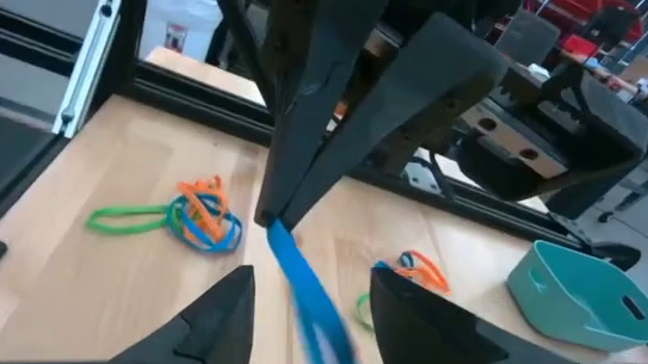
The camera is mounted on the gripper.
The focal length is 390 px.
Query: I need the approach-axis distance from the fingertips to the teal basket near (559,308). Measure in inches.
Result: 9.6 inches along the approach axis.
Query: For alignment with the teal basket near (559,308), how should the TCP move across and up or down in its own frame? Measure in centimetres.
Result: You'd move 28.0 centimetres to the right and 17.2 centimetres down.
